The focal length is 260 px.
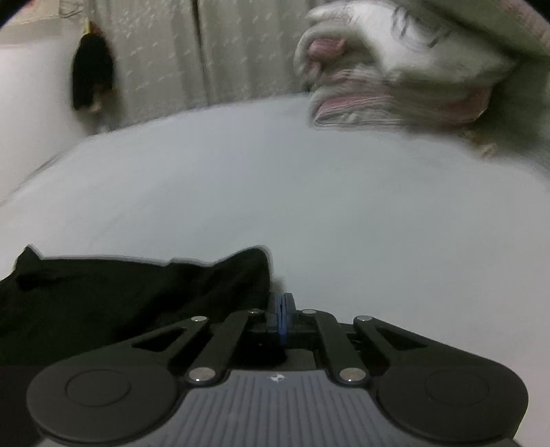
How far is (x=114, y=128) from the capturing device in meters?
2.027

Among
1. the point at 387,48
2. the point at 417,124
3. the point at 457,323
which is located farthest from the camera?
the point at 417,124

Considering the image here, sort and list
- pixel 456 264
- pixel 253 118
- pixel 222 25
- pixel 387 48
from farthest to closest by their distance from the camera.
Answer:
pixel 222 25, pixel 253 118, pixel 387 48, pixel 456 264

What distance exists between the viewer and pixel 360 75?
506 mm

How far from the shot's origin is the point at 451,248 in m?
0.203

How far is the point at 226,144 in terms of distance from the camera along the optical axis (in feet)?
1.728

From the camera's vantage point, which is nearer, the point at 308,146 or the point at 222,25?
the point at 308,146

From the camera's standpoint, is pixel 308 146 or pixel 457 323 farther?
pixel 308 146

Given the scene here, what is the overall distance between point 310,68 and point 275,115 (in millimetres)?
202

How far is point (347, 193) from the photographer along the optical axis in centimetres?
30.5

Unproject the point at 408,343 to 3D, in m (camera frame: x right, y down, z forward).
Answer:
(0.043, 0.035, 0.072)

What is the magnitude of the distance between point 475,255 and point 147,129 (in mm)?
1191

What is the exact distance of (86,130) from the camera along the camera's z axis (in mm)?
1910

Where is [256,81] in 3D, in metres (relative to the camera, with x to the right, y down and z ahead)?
(-0.181, -1.321, 1.868)

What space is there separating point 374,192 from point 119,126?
2638 mm

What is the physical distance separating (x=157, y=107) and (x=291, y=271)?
241.8cm

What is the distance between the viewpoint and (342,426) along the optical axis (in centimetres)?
3.9

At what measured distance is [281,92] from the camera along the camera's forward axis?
1.923 metres

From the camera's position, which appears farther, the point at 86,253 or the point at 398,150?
the point at 398,150

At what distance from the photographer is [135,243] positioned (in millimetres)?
280

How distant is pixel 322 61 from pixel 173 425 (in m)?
0.695

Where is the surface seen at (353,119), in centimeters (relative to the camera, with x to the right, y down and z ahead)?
(18.0, -28.5, 54.8)

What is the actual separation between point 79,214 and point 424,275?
0.547m
